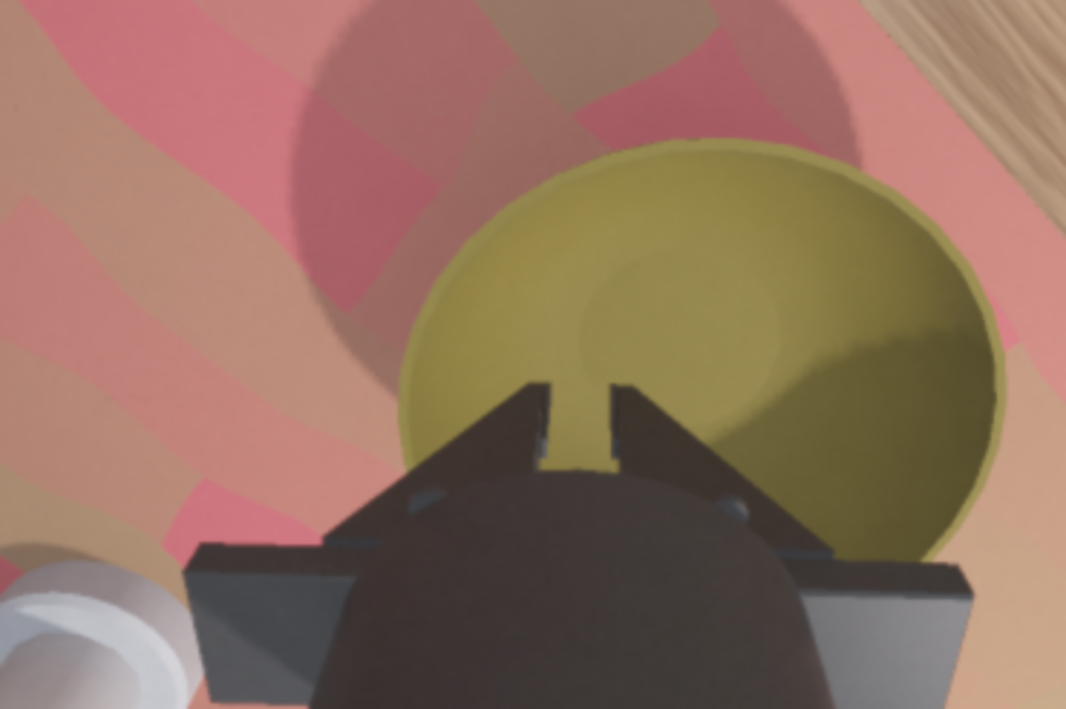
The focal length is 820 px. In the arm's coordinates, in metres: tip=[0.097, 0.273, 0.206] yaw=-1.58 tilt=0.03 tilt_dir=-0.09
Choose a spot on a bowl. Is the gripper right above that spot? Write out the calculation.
Bowl: at (733, 332)
Where the gripper would land: (583, 209)
Error right in the image ≈ 0.053 m
Error up in the image ≈ -0.051 m
Image right, in the arm's axes = (cos(yaw), sin(yaw)) = (cos(-1.58), sin(-1.58)) = (-0.009, -1.000)
Image up, in the arm's axes = (-sin(yaw), cos(yaw)) = (1.000, -0.009)
Move = error right × image right + error up × image up = 0.053 × (-0.009, -1.000) + (-0.051) × (1.000, -0.009) = (-0.051, -0.053) m
Target = tip + move = (0.097, 0.273) + (-0.051, -0.053) = (0.046, 0.220) m
Distance to move = √((-0.051)² + (-0.053)²) = 0.074 m
Lined up (within 0.02 m)? 0.074 ≥ 0.02, so no
